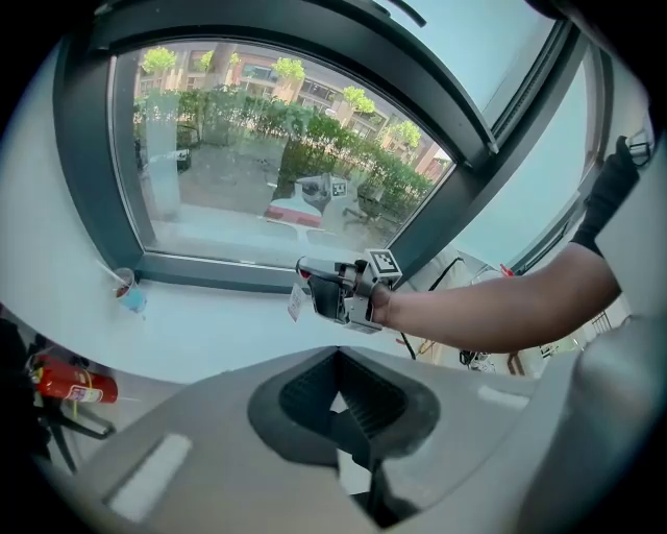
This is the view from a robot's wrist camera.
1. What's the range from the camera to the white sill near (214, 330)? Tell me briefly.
Around 14.7in.
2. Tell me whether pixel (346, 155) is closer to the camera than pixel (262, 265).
yes
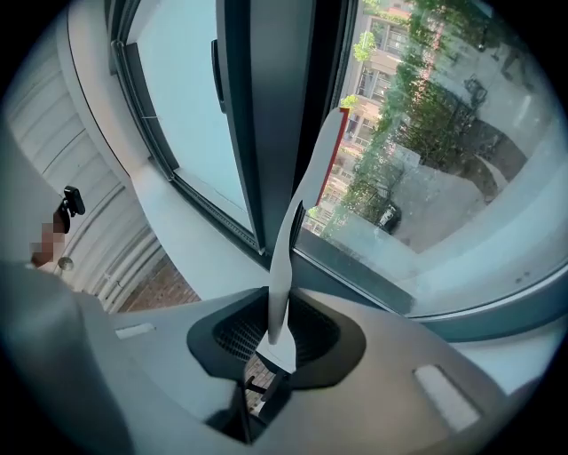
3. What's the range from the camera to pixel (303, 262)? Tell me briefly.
Around 20.1in.
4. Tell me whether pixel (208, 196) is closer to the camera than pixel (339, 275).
no
